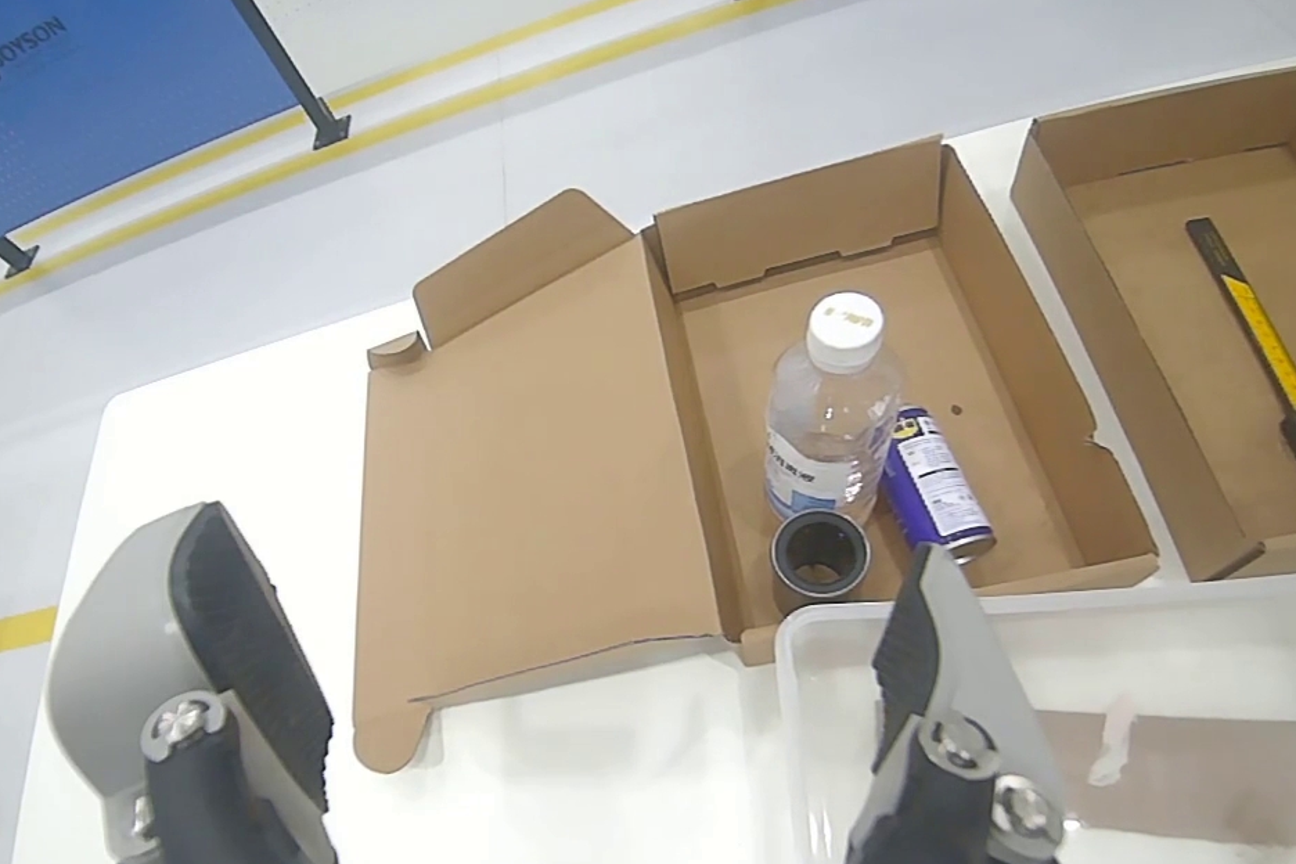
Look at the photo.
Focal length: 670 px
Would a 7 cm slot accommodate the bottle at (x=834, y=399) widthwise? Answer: yes
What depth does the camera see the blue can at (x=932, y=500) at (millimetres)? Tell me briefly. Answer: The blue can at (x=932, y=500) appears at a camera distance of 371 mm.
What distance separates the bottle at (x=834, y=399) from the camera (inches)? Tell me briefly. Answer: The distance from the camera to the bottle at (x=834, y=399) is 11.6 in.
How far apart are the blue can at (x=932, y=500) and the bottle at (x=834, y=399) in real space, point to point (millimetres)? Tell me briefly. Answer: The Euclidean distance from the blue can at (x=932, y=500) to the bottle at (x=834, y=399) measures 122 mm.
